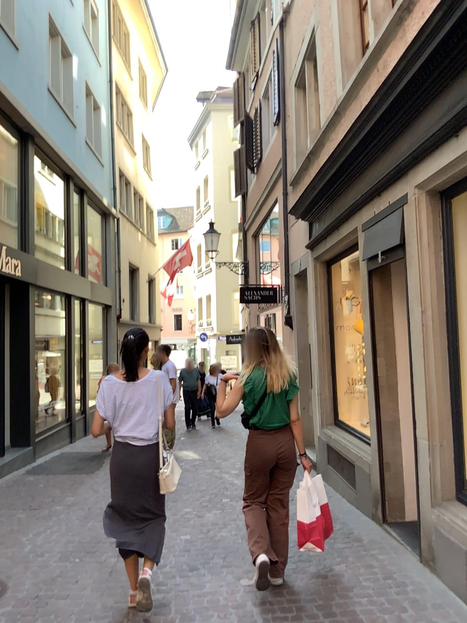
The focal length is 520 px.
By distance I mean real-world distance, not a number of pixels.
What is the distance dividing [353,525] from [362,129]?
322 cm

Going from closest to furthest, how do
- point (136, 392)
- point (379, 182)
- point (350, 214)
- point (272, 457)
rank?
point (136, 392), point (272, 457), point (379, 182), point (350, 214)

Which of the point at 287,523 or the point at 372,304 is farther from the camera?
the point at 372,304

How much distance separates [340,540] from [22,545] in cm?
255

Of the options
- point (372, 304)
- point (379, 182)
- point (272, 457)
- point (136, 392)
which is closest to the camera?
point (136, 392)

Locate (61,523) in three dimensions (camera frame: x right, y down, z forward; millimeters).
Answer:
(-1569, 1928, 4684)

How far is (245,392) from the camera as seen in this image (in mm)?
3293

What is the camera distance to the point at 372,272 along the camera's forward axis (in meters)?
4.48

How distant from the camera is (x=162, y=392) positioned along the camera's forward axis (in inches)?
123

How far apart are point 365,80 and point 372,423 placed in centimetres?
280

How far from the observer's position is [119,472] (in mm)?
3094

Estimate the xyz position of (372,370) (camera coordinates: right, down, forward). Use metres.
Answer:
(1.19, 0.52, 4.49)

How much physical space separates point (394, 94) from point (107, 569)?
3.76 m

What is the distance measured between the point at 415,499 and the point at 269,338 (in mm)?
1765

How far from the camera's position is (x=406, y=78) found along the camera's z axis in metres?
3.17

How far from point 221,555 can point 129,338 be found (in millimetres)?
1893

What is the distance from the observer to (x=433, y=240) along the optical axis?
3.37 meters

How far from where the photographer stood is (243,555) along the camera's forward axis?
3.81 meters

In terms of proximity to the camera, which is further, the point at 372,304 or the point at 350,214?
the point at 350,214

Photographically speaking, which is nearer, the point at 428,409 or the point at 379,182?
the point at 428,409

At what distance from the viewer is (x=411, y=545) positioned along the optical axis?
384 cm

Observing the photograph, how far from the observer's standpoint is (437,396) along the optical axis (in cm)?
331

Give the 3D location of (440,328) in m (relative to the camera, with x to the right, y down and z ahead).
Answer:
(1.32, 0.12, 3.32)
